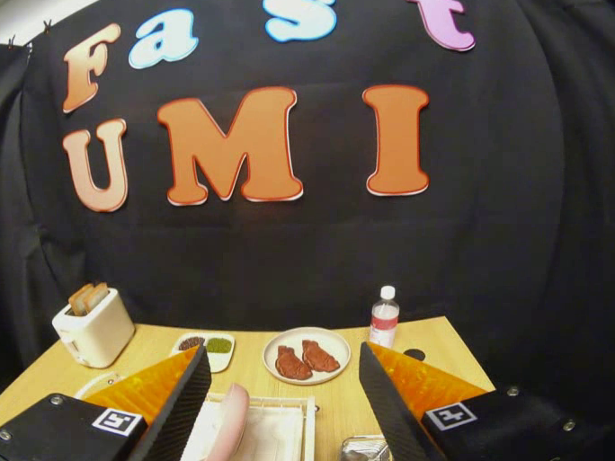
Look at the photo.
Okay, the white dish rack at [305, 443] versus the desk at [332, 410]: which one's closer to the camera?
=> white dish rack
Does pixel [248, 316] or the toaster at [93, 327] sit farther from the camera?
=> pixel [248, 316]
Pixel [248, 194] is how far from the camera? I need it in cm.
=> 67.0
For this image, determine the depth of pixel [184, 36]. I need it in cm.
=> 54.7
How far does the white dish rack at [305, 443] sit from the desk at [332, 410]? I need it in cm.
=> 10.5
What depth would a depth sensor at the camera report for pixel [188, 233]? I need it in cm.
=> 71.1
